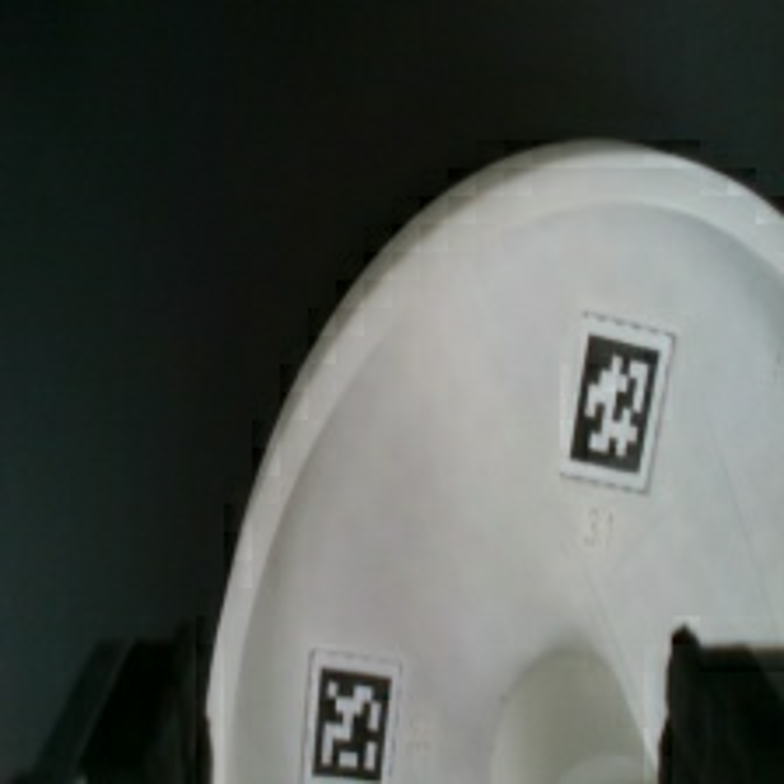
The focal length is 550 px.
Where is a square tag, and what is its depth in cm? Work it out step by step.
Location: (617, 397)
Edges: (577, 396), (659, 410)
Size in pixels = sqrt((659 - 577)^2 + (410 - 396)^2) = 83 px
Actual size ≈ 2.3 cm
Distance from the camera = focal length * actual size / size in pixels = 550 * 2.3 / 83 = 15.2 cm
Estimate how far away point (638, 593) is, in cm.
15.6
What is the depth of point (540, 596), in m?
0.154
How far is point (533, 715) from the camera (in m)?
0.148
